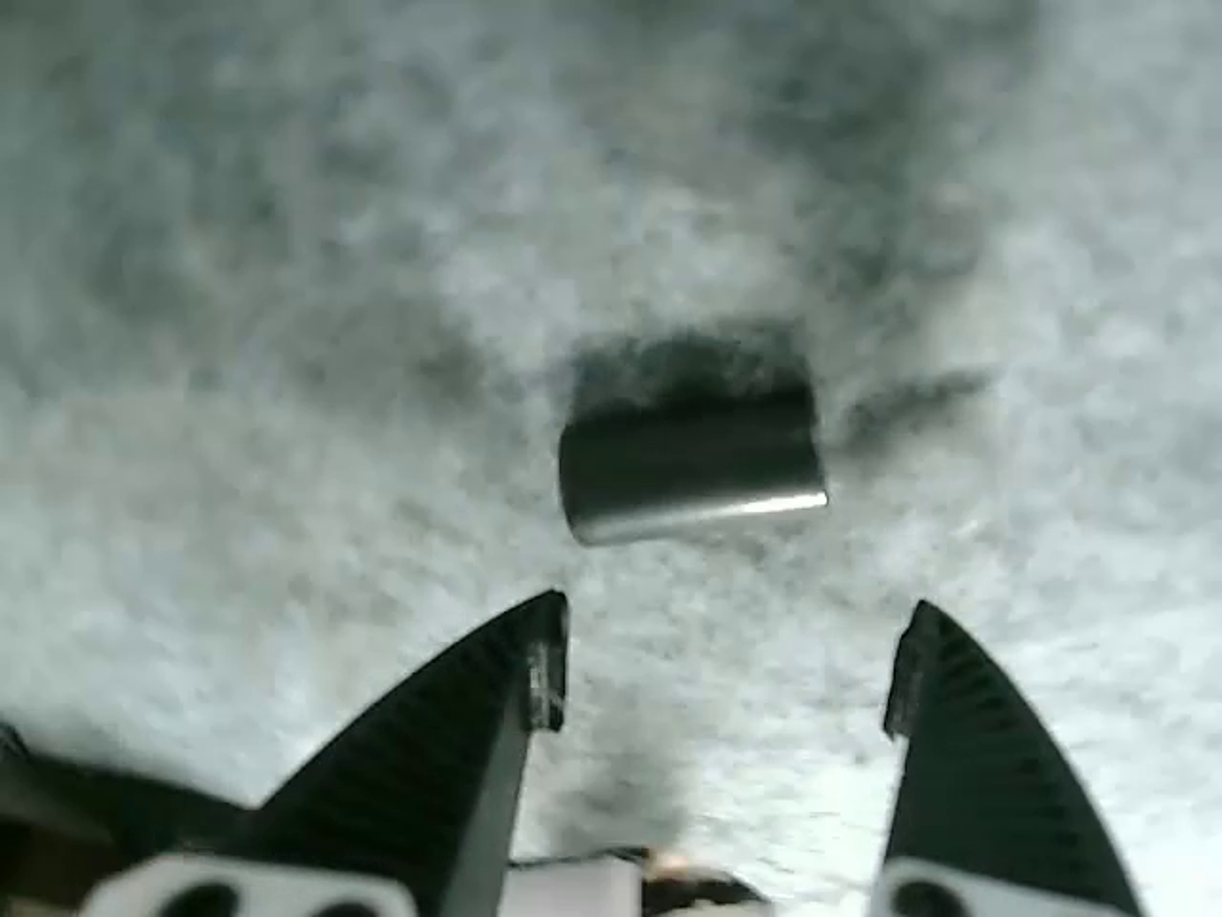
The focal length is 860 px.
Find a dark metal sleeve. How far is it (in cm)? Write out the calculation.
Location: (692, 465)
Edge pixels: (558, 483), (814, 442)
Size in the image = sqrt((814 - 558)**2 + (483 - 442)**2) = 259 px
True size ~ 3.6 cm
Distance = focal length * true size / size in the image = 860 * 3.6 / 259 = 12.0 cm
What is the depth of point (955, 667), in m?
0.11
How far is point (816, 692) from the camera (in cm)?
17.4
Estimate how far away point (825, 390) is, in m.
0.12
